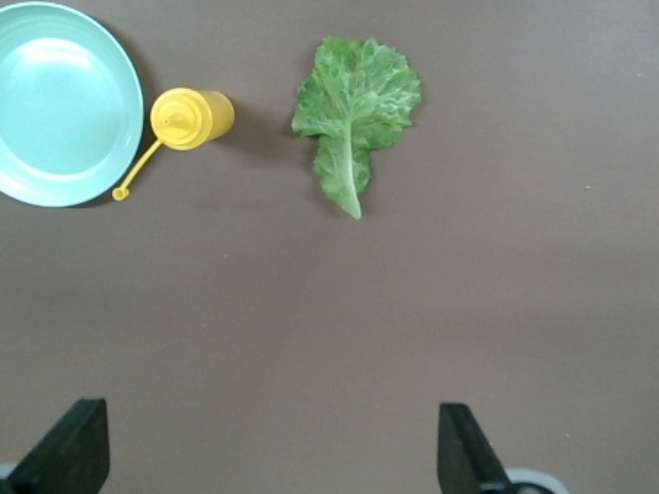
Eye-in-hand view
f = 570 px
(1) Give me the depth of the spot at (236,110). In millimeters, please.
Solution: about 563 millimeters
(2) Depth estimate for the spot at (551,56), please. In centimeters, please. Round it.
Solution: about 54 centimeters
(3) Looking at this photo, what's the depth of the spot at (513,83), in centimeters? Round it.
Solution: about 55 centimeters
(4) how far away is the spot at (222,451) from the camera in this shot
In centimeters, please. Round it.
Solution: about 66 centimeters
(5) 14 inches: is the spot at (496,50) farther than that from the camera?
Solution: yes
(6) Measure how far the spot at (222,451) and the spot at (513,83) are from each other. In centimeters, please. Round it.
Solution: about 51 centimeters
